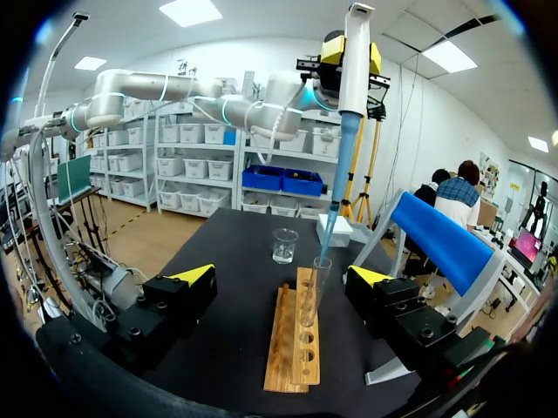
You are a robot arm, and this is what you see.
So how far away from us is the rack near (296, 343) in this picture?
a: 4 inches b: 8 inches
b

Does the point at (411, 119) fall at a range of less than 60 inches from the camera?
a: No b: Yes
a

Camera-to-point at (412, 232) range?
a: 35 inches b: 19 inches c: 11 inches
c

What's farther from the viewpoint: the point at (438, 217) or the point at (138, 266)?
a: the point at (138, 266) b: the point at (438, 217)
a

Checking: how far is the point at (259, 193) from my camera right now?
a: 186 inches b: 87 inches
b

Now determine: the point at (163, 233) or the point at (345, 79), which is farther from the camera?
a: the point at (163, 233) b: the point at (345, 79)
a

